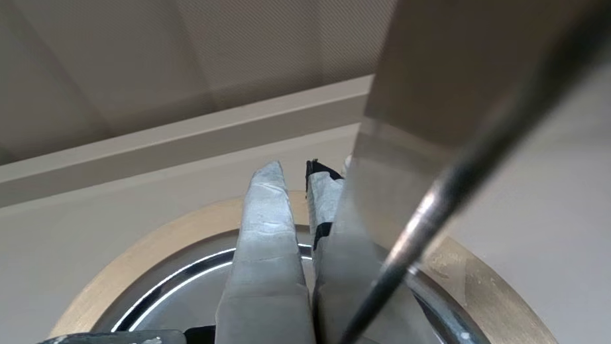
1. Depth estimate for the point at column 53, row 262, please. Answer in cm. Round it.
25 cm or so.
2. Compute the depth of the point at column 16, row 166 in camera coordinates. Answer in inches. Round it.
Close to 10 in.
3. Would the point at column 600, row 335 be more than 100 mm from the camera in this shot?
yes
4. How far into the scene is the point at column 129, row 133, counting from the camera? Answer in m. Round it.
Roughly 0.29 m.
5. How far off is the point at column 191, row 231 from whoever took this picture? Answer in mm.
Close to 251 mm.
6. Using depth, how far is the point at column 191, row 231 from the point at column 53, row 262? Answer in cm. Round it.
Around 9 cm, point to point.
